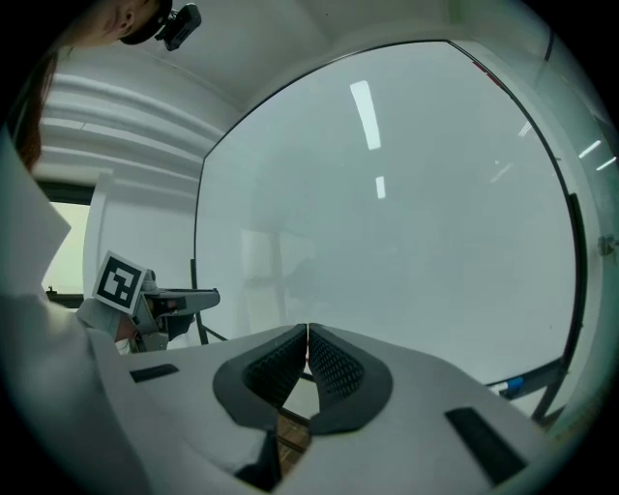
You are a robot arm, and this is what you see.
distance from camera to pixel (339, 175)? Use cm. 25.6 cm
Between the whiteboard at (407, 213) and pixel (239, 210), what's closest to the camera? the whiteboard at (407, 213)
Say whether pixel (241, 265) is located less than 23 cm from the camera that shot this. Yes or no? no
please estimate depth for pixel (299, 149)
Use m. 0.308 m
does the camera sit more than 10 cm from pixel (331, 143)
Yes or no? yes
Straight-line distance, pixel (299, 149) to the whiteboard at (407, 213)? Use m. 0.277 m
